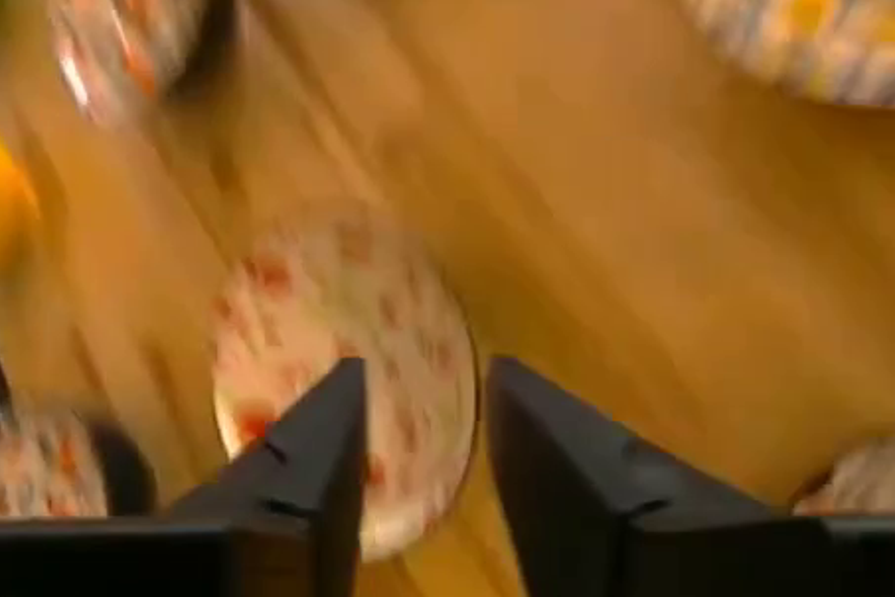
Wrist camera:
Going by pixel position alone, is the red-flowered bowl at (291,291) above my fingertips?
yes

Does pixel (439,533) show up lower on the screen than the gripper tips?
yes

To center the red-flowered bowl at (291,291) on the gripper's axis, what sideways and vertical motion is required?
left by 4.2 cm, down by 3.9 cm

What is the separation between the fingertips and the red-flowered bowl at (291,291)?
14.5 cm

